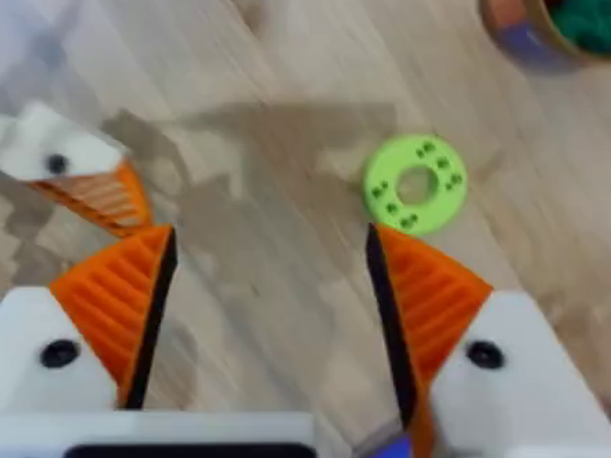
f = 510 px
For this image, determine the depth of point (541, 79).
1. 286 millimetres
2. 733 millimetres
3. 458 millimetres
3
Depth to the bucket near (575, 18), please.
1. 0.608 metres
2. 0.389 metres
2
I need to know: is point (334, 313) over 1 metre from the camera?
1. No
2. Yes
1
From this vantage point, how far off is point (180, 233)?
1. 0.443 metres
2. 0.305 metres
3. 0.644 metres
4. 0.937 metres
1
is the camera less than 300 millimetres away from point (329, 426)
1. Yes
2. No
2
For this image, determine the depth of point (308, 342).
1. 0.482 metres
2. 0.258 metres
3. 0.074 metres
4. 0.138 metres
1
